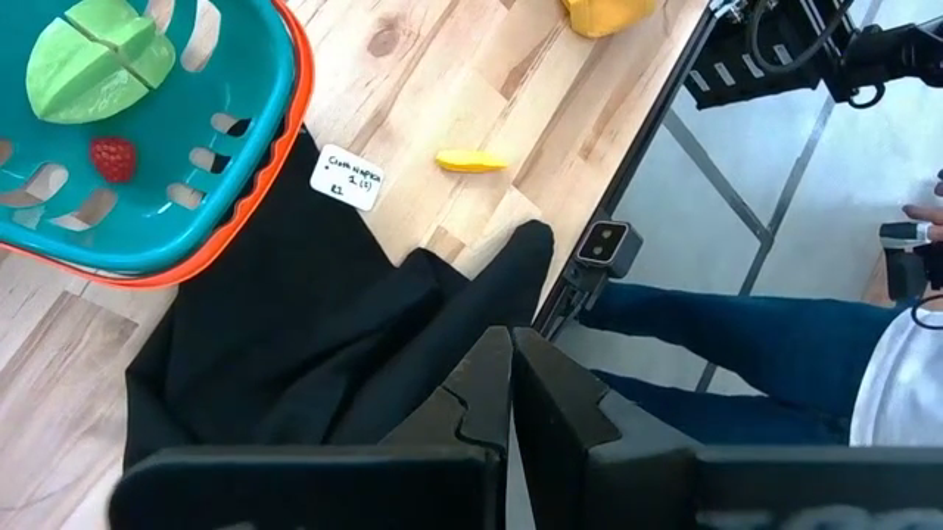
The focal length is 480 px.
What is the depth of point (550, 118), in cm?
44.9
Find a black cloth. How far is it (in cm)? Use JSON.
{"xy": [310, 339], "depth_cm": 34.1}
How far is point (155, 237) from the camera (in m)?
0.27
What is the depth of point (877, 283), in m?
2.75
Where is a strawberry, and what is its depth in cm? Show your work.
Position in the image: (112, 152)
Edge pixels: (113, 137), (113, 183)
Apparent size = 183 - 137 = 46 px
True size: about 2.7 cm
Distance = focal length * true size / apparent size = 480 * 2.7 / 46 = 28.2 cm
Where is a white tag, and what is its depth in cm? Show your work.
Position in the image: (348, 177)
Edge pixels: (317, 164), (379, 191)
Apparent size = sqrt((379 - 317)^2 + (191 - 164)^2) = 68 px
True size: about 4.9 cm
Distance = focal length * true size / apparent size = 480 * 4.9 / 68 = 34.6 cm
